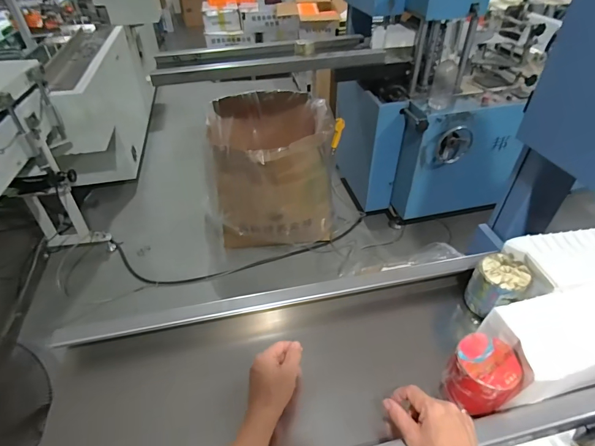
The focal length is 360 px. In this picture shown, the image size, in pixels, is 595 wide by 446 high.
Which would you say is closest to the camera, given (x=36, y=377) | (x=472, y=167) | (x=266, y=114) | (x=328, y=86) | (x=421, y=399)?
(x=421, y=399)

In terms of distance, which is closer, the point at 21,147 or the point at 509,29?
the point at 21,147

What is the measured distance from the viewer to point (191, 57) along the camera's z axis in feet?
5.45

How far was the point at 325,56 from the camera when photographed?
5.179ft

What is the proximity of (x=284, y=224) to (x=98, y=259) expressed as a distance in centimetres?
106.7

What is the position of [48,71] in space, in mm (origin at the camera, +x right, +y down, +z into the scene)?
(-1443, -876, 2073)

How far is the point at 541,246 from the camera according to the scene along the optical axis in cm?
63.5

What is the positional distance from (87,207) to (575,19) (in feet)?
8.16

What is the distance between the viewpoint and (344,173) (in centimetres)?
229.1

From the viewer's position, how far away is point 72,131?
6.157ft

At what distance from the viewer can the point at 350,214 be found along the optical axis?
2.16 m

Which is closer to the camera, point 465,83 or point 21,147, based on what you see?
point 21,147

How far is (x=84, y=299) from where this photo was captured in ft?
5.86

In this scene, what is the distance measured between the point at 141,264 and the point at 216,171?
30.10 inches

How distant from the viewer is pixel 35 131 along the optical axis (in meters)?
1.61

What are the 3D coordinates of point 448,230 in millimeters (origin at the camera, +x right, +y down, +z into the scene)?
(900, 42, 2133)

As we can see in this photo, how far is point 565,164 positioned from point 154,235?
6.569 ft

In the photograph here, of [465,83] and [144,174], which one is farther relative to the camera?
[144,174]

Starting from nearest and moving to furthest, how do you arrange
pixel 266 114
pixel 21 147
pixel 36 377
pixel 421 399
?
pixel 421 399, pixel 36 377, pixel 21 147, pixel 266 114

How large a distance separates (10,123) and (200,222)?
3.554ft

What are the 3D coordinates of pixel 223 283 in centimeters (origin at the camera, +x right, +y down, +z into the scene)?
(-38.9, 32.0, 187.4)

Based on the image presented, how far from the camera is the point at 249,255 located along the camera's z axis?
1.86m

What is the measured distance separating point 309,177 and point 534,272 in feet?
3.93
